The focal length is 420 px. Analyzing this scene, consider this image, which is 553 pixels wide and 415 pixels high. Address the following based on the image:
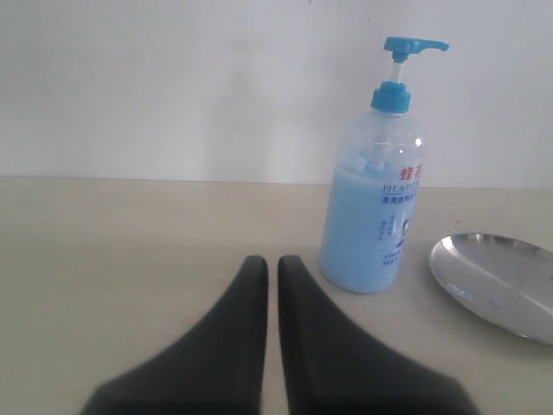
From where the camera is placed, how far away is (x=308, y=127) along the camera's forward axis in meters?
0.65

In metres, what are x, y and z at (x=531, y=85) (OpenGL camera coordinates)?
(0.398, 0.159, -0.665)

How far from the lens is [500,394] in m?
0.35

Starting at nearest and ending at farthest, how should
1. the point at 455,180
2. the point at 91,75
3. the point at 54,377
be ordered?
1. the point at 54,377
2. the point at 91,75
3. the point at 455,180

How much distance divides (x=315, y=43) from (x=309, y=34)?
1.5 cm

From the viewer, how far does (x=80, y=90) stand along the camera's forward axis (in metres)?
0.58

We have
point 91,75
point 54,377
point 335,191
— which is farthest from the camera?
point 91,75

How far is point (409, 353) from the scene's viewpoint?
384mm

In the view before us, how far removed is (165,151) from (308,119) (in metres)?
0.22

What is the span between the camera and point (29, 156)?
0.62 metres

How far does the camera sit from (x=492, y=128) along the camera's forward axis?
69.3 cm

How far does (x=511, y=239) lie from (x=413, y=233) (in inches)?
4.81

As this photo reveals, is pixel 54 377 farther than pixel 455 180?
No

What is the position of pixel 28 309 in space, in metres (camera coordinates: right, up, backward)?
(-0.224, -0.111, -0.391)

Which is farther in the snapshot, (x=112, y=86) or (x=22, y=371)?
(x=112, y=86)

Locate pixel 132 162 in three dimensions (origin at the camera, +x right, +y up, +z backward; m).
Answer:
(-0.213, 0.039, -0.640)

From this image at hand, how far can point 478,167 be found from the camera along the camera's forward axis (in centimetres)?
72.7

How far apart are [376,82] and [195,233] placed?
0.34 meters

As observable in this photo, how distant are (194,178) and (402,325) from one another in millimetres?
382

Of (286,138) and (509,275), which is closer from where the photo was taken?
(509,275)

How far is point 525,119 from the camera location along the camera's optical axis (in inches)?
27.31

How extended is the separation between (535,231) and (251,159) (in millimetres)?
430

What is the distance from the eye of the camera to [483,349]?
1.302 ft
